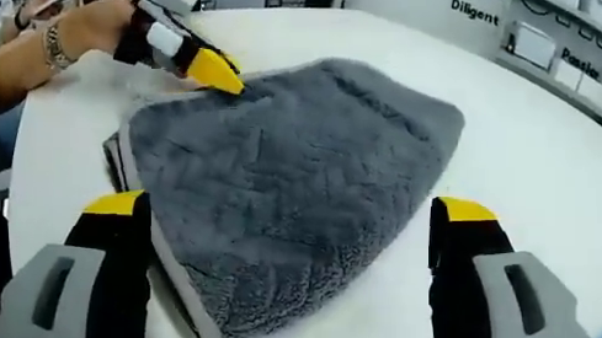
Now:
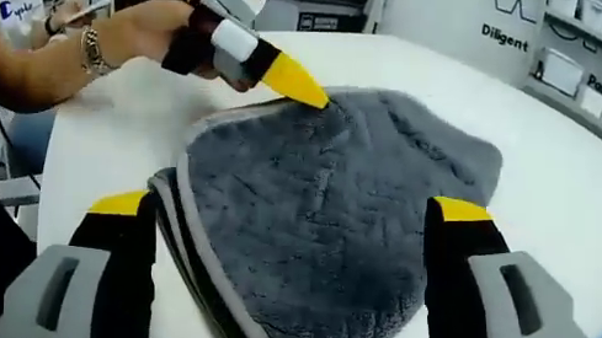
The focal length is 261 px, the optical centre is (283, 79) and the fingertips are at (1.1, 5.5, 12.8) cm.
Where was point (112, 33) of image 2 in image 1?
[70, 30]
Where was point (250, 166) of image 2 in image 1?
[185, 133]
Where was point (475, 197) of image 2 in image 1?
[431, 153]
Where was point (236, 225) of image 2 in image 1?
[172, 183]
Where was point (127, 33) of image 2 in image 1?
[82, 29]
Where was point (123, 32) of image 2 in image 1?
[79, 28]
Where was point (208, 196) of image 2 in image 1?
[146, 160]
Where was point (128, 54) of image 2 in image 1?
[84, 48]
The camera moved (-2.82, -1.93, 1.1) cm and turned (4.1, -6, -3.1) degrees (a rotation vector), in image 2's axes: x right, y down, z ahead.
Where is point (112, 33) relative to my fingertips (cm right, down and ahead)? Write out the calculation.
Match in image 1: (70, 30)
Lens distortion: too large to triangulate
Depth ≈ 23.1 cm
Right of the camera ≈ -18.2 cm
Down from the camera ≈ -4.9 cm
From the fingertips = (right, down, depth) - fingertips = (-18.2, -4.9, 23.1) - (1.1, 5.5, 12.8) = (-19.3, -10.4, 10.3) cm
Is that point where the fingertips would close? no
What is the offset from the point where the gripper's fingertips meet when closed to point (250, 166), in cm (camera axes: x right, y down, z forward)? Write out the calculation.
Match in image 1: (185, 133)
Lens distortion: too large to triangulate
Depth ≈ 18.0 cm
Right of the camera ≈ -2.4 cm
Down from the camera ≈ 6.3 cm
From the fingertips = (right, down, depth) - fingertips = (-2.4, 6.3, 18.0) - (1.1, 5.5, 12.8) = (-3.5, 0.8, 5.2) cm
Is that point where the fingertips would close? no
